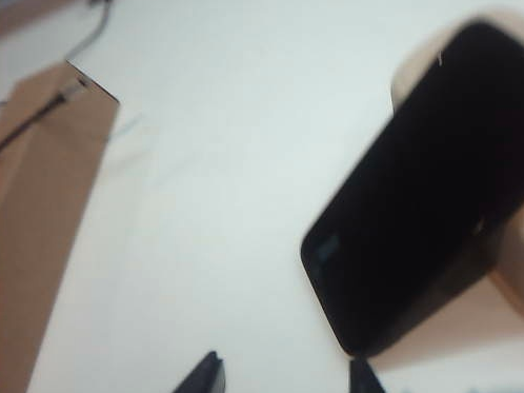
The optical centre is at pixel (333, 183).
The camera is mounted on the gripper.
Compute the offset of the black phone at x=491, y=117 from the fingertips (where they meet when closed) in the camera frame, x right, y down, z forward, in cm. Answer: (7.3, -6.4, 9.8)
